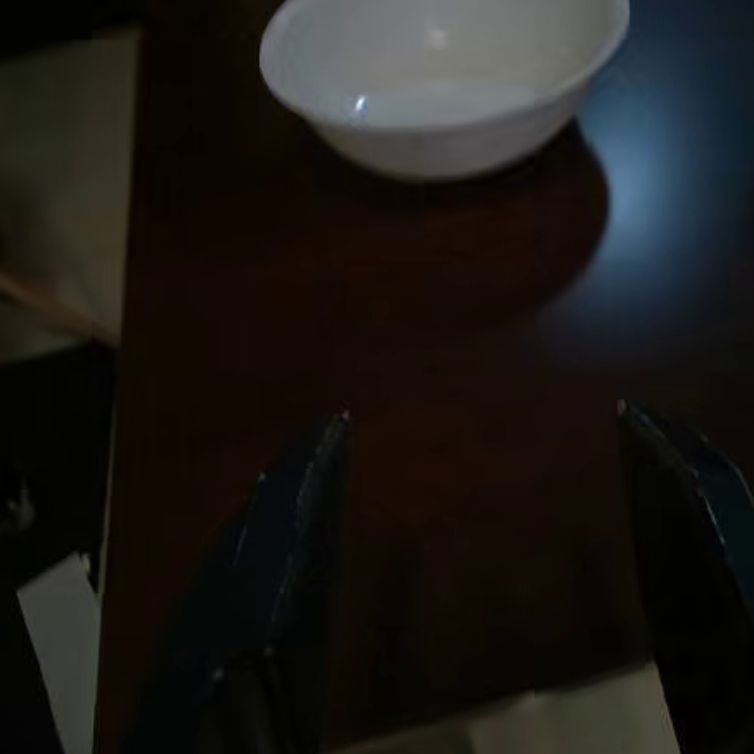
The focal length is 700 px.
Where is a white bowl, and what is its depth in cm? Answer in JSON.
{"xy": [452, 47], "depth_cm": 34.1}
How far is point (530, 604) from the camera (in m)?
0.191
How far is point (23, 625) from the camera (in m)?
0.852
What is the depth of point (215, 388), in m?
0.254
